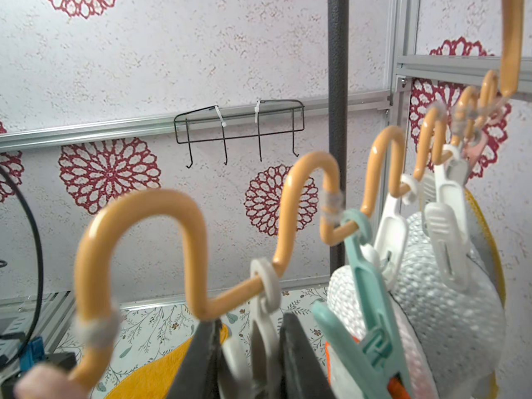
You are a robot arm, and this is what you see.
1. What's the range from the camera to the white clothespin seen at column 259, row 334? Give it in meters. A rough figure will do.
0.08 meters
